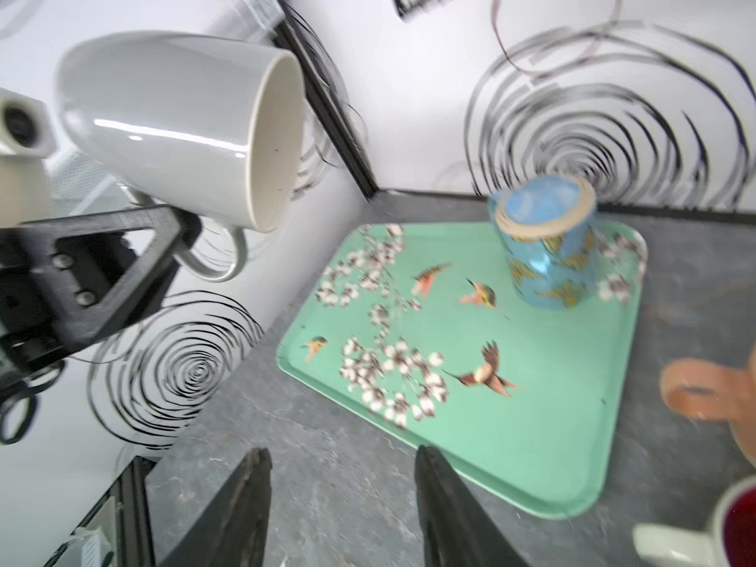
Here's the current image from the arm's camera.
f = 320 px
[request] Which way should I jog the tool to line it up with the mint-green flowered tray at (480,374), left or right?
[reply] The mint-green flowered tray at (480,374)? right.
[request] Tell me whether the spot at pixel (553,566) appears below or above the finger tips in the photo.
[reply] In the photo, the spot at pixel (553,566) is below the finger tips.
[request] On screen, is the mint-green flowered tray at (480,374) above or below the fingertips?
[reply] In the picture, the mint-green flowered tray at (480,374) is above the fingertips.
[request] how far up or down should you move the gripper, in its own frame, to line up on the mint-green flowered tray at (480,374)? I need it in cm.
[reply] Shift 16.0 cm down.
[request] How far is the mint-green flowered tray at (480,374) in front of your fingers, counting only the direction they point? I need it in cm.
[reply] It's 21.1 cm.
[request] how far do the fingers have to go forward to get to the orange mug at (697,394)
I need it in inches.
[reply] Approximately 3.5 in.
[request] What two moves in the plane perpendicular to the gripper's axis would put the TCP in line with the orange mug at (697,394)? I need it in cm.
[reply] It's 23.2 cm right and 6.6 cm down in the gripper's frame.
